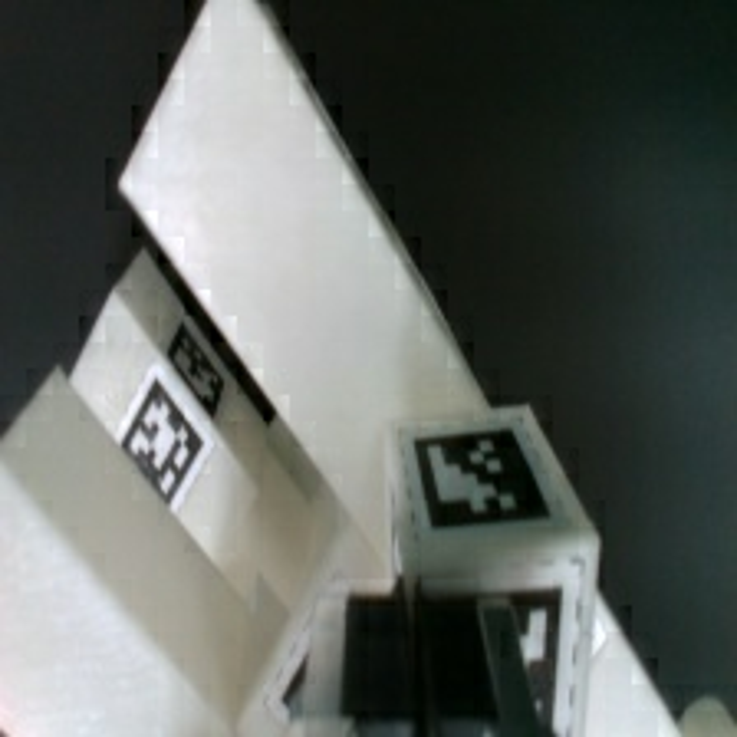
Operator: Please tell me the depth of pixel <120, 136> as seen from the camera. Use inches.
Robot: Roughly 7.7 in
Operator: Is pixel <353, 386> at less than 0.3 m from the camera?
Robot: Yes
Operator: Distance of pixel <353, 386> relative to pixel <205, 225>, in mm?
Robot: Roughly 41 mm
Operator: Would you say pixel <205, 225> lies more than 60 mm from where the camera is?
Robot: Yes
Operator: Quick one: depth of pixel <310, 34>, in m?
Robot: Roughly 0.196 m
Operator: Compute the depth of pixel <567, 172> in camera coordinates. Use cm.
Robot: Roughly 21.0 cm
